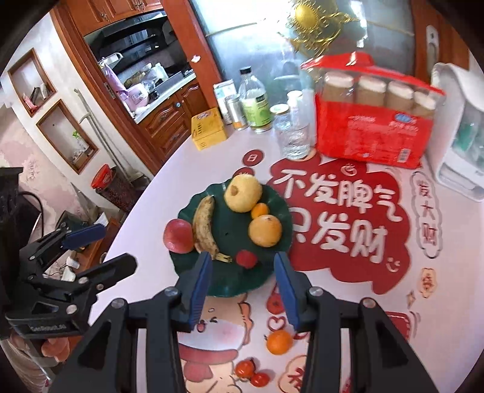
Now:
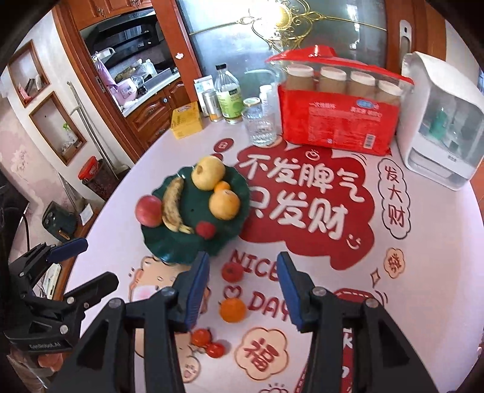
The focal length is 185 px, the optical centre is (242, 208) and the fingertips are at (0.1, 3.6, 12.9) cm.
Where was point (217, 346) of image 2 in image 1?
[261, 377]
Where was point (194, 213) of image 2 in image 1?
[230, 238]
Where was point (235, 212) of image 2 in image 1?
[277, 239]
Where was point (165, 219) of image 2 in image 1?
[198, 246]
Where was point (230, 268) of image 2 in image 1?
[275, 300]
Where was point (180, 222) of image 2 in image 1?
[215, 250]
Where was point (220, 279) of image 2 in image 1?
[265, 311]
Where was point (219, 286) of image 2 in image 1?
[263, 318]
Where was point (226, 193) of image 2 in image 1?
[267, 219]
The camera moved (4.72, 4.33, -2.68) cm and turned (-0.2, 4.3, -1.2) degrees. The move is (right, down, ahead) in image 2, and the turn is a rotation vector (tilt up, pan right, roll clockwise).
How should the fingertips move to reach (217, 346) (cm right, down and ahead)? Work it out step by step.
Match in image 1: (261, 377)
Lens distortion: too large to triangulate
Depth ≈ 21.3 cm
Right of the camera ≈ -3.8 cm
Down from the camera ≈ 20.3 cm
From the fingertips = (right, down, depth) - fingertips = (-3.8, 20.3, 21.3) - (0.1, 3.6, 12.9) = (-3.9, 16.7, 8.4) cm
Between the fingers? no
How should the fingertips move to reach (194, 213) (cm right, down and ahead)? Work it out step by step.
Match in image 1: (230, 238)
Lens distortion: small
Corrected for the turn = (230, 238) rotated by (0.2, -4.3, 1.2) degrees = (215, 237)
Shift in y = 237 - 213 = 24 px
Pixels from centre = 237 - 208 = 29 px
Depth = (focal length · move down - pixels from centre · move ahead) / shift = (185 · 4.33 - 29 · (-2.68)) / 24 = (801.05 - (-77.72)) / 24 = 878.77 / 24 = 36.6 cm
Right of the camera ≈ -9.7 cm
Down from the camera ≈ 1.1 cm
From the fingertips = (right, down, depth) - fingertips = (-9.7, 1.1, 36.6) - (0.1, 3.6, 12.9) = (-9.8, -2.5, 23.7) cm
Between the fingers? no
